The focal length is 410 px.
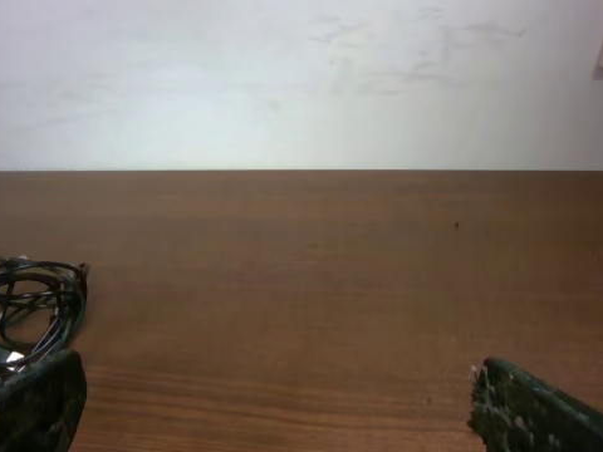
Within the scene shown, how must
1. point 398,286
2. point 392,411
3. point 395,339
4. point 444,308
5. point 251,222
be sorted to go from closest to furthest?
1. point 392,411
2. point 395,339
3. point 444,308
4. point 398,286
5. point 251,222

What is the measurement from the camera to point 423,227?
47.2 cm

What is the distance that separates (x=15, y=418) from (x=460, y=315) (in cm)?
33.7

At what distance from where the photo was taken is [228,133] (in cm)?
60.8

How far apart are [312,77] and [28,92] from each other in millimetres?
426

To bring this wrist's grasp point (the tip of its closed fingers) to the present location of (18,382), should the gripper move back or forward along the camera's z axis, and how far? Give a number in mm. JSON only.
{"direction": "back", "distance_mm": 24}

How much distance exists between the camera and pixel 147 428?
0.26 m

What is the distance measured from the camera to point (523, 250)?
43.0 cm

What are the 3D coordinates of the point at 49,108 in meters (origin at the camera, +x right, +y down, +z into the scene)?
(-0.384, -0.179, 0.601)

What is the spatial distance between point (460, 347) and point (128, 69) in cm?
54.6

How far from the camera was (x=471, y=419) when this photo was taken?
0.27m

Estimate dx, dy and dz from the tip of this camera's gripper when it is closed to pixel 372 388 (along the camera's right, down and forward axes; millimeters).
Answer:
(54, 79, 193)

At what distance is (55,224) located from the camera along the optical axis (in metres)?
0.50

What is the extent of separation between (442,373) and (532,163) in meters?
0.44

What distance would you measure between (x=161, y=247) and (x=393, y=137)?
36.1 centimetres

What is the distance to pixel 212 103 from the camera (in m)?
0.59

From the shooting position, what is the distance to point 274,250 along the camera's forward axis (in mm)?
439

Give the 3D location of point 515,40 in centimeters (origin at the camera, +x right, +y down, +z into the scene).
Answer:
(27.1, -23.5, 52.4)

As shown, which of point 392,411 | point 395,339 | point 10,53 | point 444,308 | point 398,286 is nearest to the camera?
point 392,411

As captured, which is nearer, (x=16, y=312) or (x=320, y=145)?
(x=16, y=312)

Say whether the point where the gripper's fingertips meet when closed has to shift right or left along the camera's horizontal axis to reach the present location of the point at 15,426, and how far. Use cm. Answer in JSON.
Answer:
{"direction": "left", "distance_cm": 4.6}

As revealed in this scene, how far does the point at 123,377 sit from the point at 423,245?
12.34 inches

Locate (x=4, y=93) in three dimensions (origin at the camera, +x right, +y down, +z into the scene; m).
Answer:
(-0.450, -0.201, 0.592)

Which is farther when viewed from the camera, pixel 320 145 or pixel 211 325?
pixel 320 145

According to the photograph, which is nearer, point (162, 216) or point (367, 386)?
point (367, 386)

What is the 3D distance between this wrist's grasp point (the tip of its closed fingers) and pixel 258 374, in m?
0.22

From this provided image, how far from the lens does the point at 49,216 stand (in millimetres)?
517
